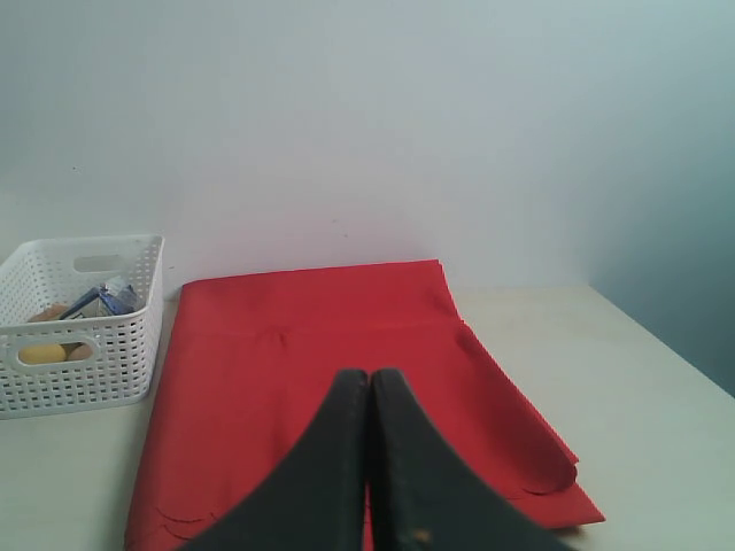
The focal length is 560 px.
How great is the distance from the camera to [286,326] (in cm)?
60.6

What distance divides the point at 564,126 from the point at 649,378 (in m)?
0.300

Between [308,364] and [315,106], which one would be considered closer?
[308,364]

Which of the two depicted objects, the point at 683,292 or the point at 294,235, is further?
the point at 683,292

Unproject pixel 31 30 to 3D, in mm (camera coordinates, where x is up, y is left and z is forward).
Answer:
(219, 328, 561)

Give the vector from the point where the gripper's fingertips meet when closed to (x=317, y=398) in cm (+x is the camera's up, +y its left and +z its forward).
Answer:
(-9.1, 4.2, 36.4)

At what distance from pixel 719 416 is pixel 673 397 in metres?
0.038

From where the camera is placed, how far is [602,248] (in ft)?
2.470

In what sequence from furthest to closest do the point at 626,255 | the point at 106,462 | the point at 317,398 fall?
the point at 626,255 > the point at 317,398 > the point at 106,462

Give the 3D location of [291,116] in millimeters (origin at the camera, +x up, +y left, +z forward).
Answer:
(151, 82, 628)

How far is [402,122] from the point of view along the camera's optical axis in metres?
0.647

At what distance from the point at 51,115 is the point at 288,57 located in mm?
254

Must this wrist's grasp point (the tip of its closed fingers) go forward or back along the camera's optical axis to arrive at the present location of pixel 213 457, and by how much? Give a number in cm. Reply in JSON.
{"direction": "forward", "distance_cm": 29.0}

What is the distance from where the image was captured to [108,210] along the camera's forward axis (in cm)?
64.2

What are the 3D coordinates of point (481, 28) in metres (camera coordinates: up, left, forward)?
(0.244, -0.127, 0.618)

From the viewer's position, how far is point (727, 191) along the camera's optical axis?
2.445 ft

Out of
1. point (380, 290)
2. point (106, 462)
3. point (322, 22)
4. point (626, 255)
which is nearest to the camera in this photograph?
point (106, 462)

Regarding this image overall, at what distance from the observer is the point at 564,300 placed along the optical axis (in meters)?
0.723

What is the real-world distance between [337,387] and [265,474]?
1.069 ft

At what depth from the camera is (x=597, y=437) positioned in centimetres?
47.1

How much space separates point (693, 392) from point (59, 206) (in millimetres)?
682

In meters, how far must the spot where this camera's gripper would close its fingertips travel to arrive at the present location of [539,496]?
0.322

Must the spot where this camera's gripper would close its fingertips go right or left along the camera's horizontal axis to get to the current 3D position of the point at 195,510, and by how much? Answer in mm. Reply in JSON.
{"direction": "left", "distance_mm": 108}

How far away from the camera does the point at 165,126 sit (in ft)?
2.017

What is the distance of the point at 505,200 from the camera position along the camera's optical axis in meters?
0.705

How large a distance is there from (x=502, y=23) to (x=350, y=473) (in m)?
0.628

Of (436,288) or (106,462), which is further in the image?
(436,288)
